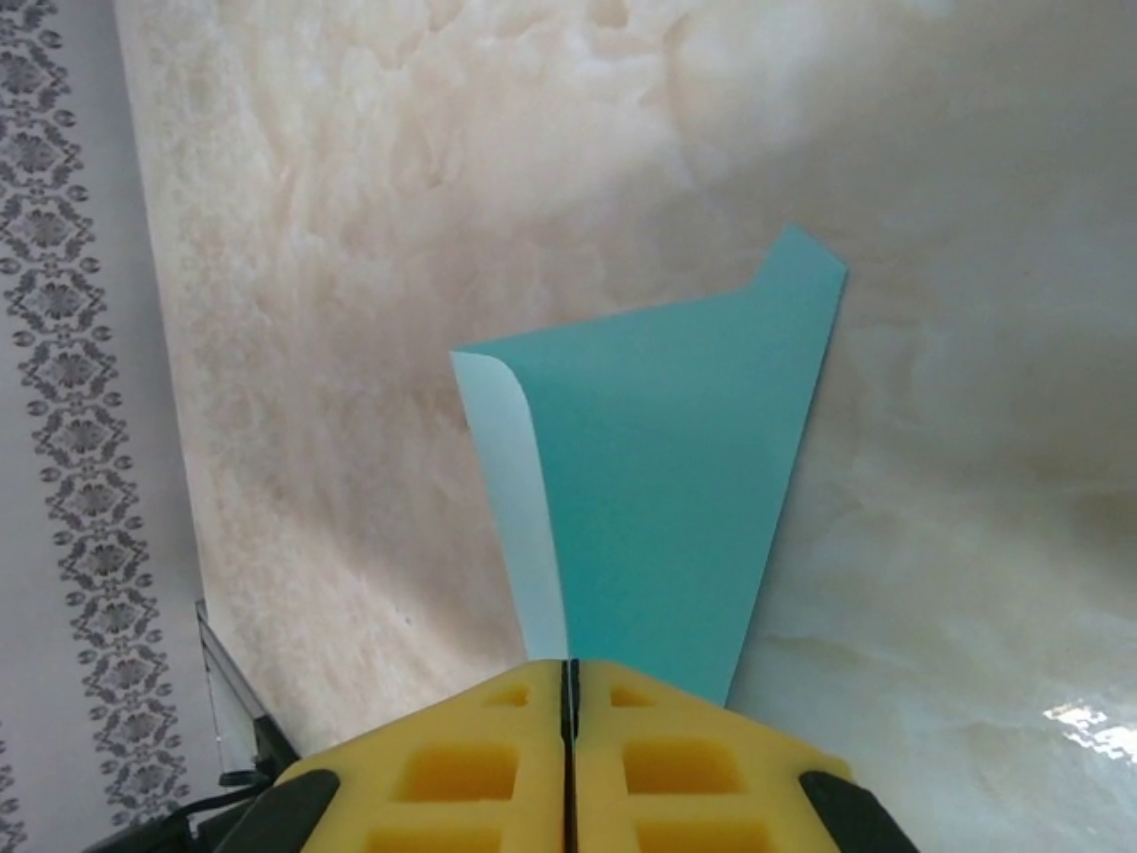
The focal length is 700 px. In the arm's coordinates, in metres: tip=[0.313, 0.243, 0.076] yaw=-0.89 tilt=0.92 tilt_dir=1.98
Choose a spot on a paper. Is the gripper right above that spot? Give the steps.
Paper: at (713, 398)
Going straight down, the gripper lands at: (842, 567)
Error right in the picture ≈ -0.013 m
Error up in the picture ≈ 0.033 m
Picture right, in the arm's axes = (cos(yaw), sin(yaw)) = (cos(-0.89), sin(-0.89)) = (0.629, -0.777)
Picture up, in the arm's axes = (-sin(yaw), cos(yaw)) = (0.777, 0.629)
Move = error right × picture right + error up × picture up = -0.013 × (0.629, -0.777) + 0.033 × (0.777, 0.629) = (0.017, 0.031) m
Goal = tip + move = (0.313, 0.243) + (0.017, 0.031) = (0.330, 0.274) m
Length of the move = √(0.017² + 0.031²) = 0.035 m
Lined up (within 0.02 m)? 0.035 ≥ 0.02, so no
